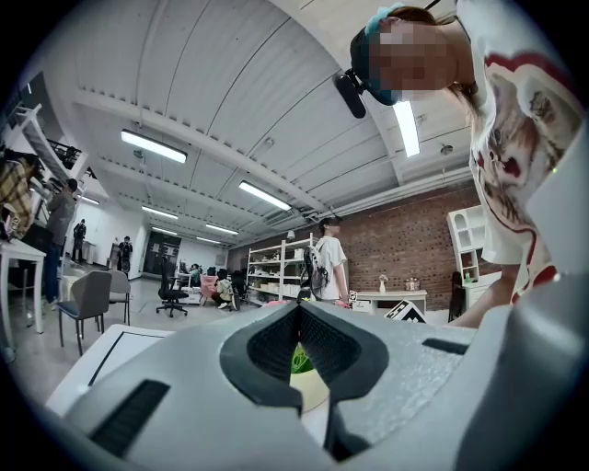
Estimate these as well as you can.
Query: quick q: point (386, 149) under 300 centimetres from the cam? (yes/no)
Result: yes
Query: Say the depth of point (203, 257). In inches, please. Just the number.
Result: 204.0
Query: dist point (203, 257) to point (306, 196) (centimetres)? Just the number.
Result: 493.9
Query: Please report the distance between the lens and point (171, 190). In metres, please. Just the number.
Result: 2.826
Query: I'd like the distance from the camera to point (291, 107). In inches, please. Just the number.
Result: 54.9
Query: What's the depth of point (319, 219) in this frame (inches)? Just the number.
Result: 147.9
